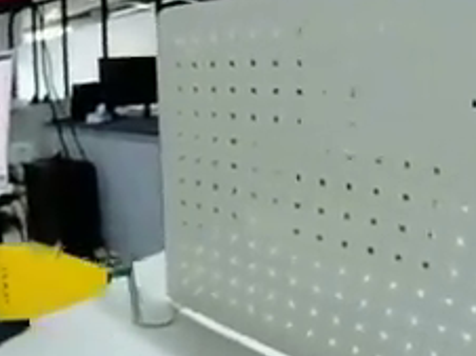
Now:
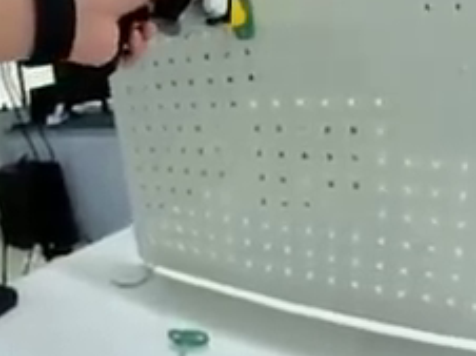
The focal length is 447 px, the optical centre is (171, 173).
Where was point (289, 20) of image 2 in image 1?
[377, 67]
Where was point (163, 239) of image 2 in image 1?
[191, 280]
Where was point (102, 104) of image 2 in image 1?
[144, 108]
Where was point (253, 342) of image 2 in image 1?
out of view
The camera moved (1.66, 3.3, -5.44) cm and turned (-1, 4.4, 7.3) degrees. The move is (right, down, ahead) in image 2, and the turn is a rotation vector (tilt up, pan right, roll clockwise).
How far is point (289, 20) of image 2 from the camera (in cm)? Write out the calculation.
Same point in image 1: (377, 67)
Lens distortion: too large to triangulate
Depth by eye ~ 38.0 cm
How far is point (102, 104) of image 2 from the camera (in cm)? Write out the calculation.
Same point in image 1: (144, 108)
Lens distortion: small
Without the rotation = (144, 108) rotated by (1, -4.4, -7.3) degrees = (101, 106)
Parallax in y = 106 - 104 = 2 px, too small to triangulate
Depth by eye ~ 303.7 cm
